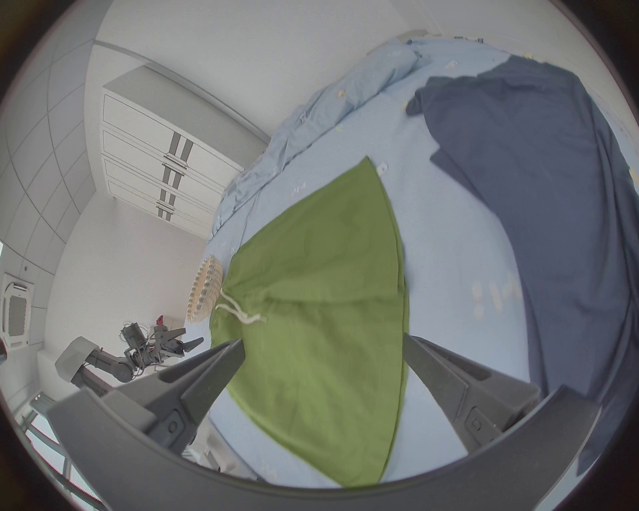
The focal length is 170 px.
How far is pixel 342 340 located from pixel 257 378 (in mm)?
198

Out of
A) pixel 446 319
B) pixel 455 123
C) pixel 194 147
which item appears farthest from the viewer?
pixel 194 147

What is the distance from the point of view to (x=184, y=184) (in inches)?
52.71

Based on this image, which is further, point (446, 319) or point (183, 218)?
point (183, 218)

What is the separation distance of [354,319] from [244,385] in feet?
0.840

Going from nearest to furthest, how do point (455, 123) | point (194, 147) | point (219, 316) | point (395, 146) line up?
point (455, 123) < point (395, 146) < point (219, 316) < point (194, 147)

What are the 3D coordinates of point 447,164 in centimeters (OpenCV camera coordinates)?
(17.3, -12.3, 18.2)

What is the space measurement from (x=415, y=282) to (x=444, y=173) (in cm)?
15.2

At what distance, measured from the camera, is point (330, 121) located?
1.528 feet

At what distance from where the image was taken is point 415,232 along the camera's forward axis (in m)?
0.189

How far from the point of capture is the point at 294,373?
220mm

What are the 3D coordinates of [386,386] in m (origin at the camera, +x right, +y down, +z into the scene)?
(0.068, 0.130, 0.140)

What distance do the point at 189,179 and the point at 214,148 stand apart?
19.01 inches

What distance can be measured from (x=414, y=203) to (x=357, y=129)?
29.7 cm

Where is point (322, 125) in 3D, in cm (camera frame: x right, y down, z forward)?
(1.2, -42.6, 48.1)

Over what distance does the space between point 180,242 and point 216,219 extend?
1.823m

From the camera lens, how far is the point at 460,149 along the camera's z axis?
0.540 ft

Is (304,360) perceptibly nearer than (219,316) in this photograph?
Yes

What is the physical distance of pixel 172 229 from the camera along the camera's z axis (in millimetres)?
2067

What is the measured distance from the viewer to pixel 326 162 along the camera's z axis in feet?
1.315

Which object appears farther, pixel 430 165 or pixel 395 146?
pixel 395 146

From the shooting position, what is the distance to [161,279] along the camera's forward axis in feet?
7.183

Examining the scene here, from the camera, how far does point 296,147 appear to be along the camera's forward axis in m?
0.552
